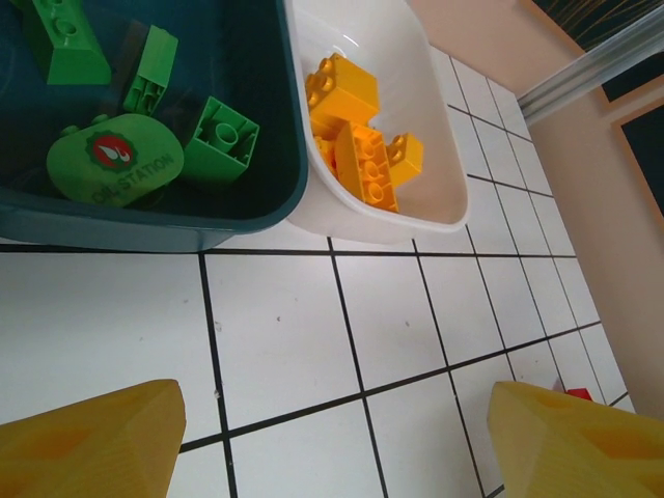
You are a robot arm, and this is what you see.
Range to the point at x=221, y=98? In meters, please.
Approx. 0.275 meters

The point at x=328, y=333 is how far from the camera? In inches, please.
Approx. 10.7 inches

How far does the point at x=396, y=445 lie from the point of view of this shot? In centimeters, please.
Approx. 27.7 centimeters

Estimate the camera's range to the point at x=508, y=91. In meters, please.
Approx. 0.684 meters

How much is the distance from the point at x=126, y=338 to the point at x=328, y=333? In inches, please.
Approx. 4.9 inches

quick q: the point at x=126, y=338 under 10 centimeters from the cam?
No

